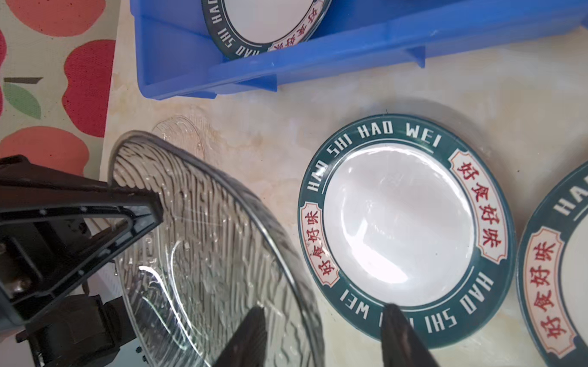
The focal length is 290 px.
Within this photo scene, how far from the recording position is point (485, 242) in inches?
7.82

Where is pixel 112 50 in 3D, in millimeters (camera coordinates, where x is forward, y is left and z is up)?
(579, 351, 246)

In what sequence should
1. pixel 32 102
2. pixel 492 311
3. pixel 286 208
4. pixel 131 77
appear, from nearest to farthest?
pixel 492 311 < pixel 286 208 < pixel 131 77 < pixel 32 102

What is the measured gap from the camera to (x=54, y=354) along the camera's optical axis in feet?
1.265

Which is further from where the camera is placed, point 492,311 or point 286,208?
point 286,208

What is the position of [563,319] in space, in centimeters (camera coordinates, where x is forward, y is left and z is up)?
(17.9, -17.6, -8.3)

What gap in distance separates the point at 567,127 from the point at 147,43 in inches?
13.94

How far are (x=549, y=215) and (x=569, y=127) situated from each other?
0.056 meters

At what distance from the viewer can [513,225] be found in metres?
0.180

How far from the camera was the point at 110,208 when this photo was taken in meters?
0.162

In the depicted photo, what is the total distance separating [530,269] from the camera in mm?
181

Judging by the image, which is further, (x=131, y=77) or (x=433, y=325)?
(x=131, y=77)

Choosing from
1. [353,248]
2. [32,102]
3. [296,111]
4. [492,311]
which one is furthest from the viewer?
[32,102]

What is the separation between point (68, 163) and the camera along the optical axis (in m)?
0.621

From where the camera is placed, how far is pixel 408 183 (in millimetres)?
233

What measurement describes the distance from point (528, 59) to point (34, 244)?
31.1cm

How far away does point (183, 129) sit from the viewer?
41.6 cm

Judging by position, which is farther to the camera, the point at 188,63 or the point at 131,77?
the point at 131,77

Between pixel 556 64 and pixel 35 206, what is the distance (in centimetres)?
30.4

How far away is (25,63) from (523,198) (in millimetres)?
704

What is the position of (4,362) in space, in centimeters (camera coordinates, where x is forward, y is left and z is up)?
(36.7, 31.1, -17.9)

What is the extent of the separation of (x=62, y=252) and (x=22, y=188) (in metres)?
0.041

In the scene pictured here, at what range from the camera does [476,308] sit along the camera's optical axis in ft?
0.673
